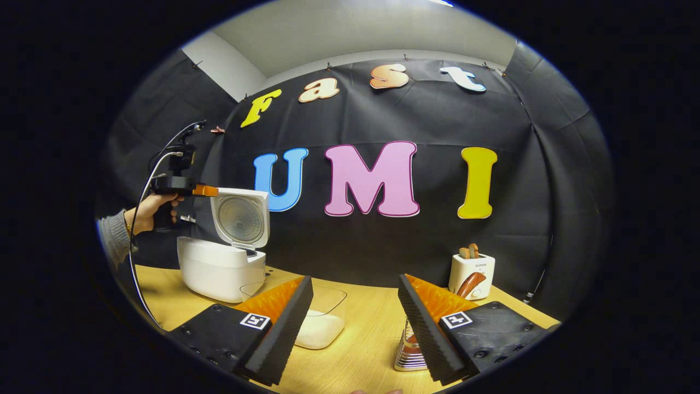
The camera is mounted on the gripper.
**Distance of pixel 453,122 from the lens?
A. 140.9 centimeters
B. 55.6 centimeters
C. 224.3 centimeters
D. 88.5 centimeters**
B.

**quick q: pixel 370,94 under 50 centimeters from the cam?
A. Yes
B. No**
B.

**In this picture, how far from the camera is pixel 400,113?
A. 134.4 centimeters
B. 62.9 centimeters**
B.

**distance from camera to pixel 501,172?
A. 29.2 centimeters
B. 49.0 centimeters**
B.

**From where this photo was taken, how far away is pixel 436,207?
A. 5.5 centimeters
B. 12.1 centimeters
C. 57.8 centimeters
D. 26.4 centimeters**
C.

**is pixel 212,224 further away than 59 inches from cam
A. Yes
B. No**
B.

